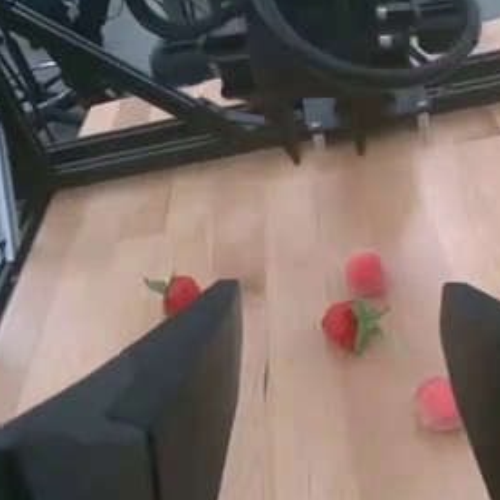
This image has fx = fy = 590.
Query: How wide do my fingers need to spread to hold the strawberry at pixel (352,317)? In mm, please. Just the number.
Result: 40
